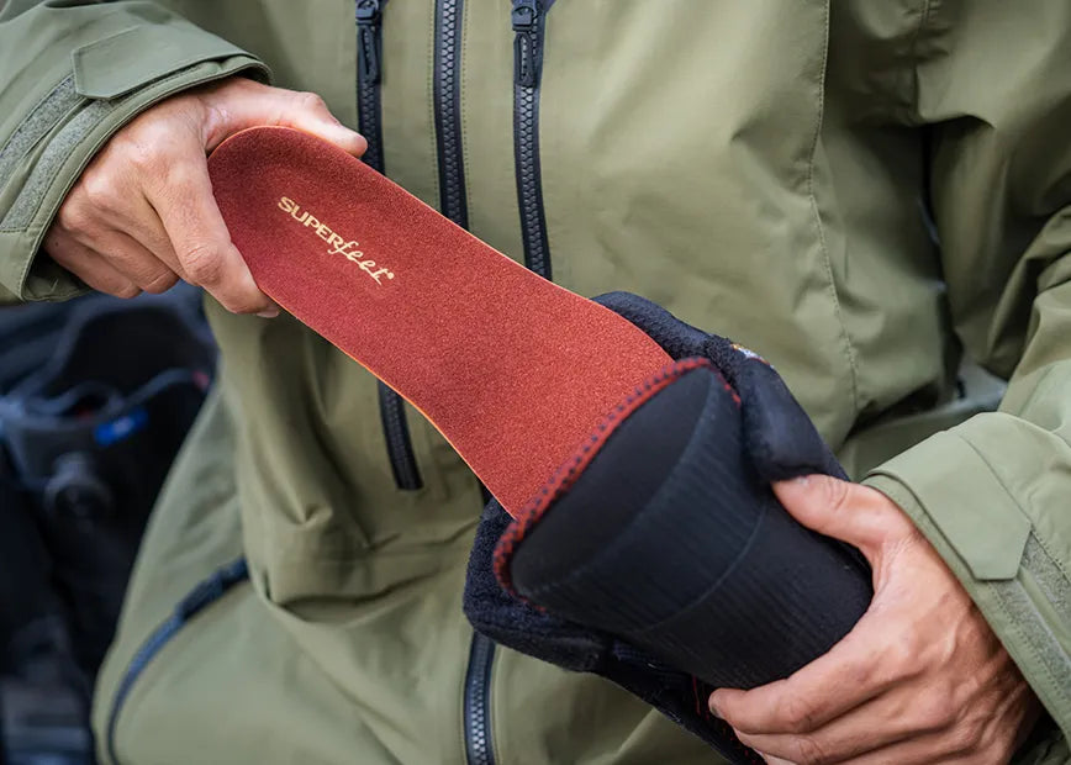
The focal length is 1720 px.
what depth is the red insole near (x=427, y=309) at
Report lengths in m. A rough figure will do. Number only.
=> 0.65
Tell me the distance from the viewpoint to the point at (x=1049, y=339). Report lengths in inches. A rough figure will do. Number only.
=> 24
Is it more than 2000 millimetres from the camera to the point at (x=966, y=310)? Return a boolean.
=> false
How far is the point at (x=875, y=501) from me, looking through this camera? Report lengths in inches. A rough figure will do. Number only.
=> 22
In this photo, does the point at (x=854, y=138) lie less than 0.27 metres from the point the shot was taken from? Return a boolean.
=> false
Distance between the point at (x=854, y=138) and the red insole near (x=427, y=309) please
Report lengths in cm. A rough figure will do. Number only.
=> 17
